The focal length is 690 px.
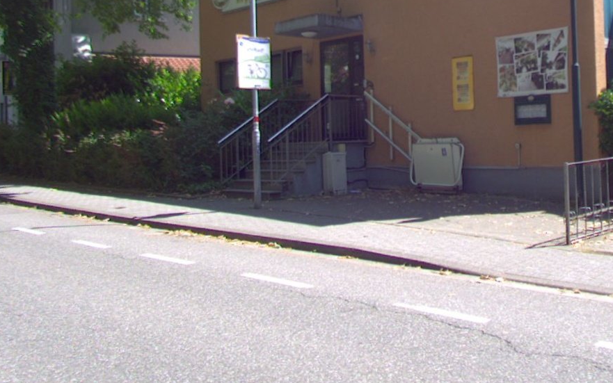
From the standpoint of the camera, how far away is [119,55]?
86.4ft

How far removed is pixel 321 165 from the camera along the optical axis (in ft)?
46.3

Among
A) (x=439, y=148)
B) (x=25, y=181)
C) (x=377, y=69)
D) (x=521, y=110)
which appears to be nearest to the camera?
(x=521, y=110)

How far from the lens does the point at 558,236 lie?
9.03 meters

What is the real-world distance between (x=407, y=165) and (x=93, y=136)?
28.5 feet

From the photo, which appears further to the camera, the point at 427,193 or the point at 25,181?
the point at 25,181

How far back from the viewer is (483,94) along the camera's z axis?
12.4 m

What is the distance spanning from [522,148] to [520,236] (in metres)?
3.11

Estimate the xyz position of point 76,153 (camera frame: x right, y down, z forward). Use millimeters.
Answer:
(-5742, -1010, 18915)

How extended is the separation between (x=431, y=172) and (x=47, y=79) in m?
13.9

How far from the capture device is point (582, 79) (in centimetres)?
1072

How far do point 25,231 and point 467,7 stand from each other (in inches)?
335

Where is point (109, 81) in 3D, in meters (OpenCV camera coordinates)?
(-6.78, -3.79, 25.61)

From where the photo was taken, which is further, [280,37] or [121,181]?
[121,181]

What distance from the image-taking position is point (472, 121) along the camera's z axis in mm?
12701

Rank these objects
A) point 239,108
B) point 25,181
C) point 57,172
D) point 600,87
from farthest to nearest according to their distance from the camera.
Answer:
point 25,181 → point 57,172 → point 239,108 → point 600,87

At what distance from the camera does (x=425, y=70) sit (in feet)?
44.2

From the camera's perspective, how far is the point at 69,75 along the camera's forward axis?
2597 cm

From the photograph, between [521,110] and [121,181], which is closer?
[521,110]

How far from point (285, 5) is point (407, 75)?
14.6ft

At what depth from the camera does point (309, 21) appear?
14200mm

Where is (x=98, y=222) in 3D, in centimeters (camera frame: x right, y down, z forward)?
(-349, 48, 1286)

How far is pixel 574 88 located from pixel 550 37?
3.21 feet
